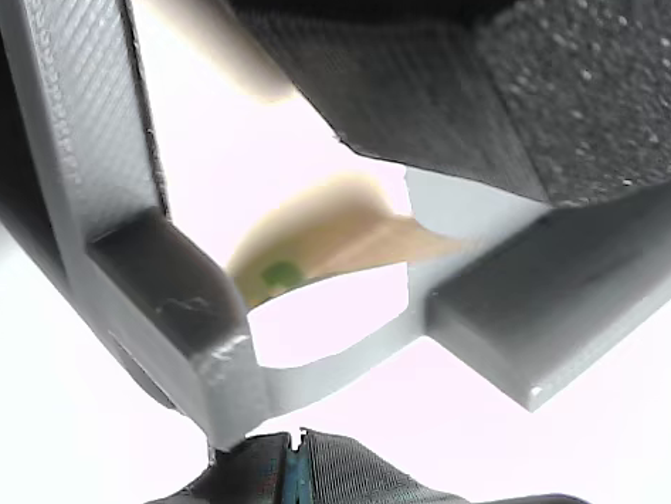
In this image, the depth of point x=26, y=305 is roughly 15.4 centimetres.
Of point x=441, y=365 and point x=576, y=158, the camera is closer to point x=576, y=158.
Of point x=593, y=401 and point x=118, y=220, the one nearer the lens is point x=118, y=220.
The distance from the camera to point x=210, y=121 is 9.4 centimetres.
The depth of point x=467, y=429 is 28.1 centimetres.
